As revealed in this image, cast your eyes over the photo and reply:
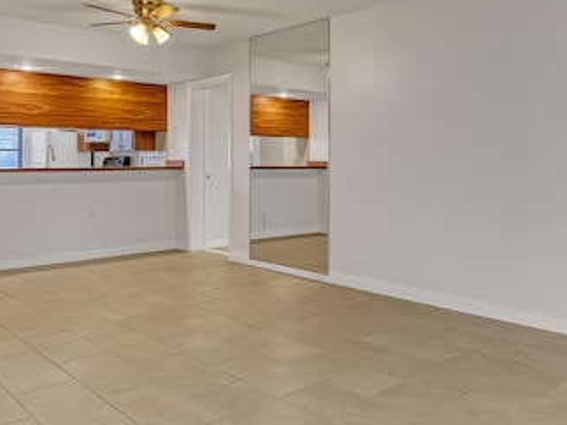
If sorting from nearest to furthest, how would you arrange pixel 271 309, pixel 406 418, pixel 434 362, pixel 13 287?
pixel 406 418
pixel 434 362
pixel 271 309
pixel 13 287

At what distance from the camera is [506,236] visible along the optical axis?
4.11 m

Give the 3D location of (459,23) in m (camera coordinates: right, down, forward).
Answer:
(1.39, -1.50, 4.29)

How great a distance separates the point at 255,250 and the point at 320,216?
89 cm

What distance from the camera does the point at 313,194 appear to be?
628 cm

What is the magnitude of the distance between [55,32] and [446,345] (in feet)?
15.9

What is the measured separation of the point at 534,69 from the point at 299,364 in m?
2.58

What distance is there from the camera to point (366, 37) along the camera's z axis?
5046mm

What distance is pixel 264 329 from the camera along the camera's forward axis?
411 centimetres

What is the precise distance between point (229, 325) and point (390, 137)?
82.5 inches

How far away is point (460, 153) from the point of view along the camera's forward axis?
4374 mm

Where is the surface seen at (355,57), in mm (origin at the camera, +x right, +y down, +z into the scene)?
(677, -1454, 5159)

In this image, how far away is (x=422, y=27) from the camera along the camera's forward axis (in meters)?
4.56

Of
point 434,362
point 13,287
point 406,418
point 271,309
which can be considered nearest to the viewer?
point 406,418

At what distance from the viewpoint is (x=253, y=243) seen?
649cm

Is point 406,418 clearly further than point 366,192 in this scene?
No

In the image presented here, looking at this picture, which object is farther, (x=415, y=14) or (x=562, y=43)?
(x=415, y=14)

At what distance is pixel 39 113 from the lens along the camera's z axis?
6.70m

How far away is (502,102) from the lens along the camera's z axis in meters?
4.05

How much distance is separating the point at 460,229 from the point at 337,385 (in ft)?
6.19

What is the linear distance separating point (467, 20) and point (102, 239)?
490 centimetres

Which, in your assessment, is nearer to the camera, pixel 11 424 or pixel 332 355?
pixel 11 424

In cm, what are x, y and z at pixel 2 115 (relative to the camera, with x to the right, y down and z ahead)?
(-306, -109, 646)
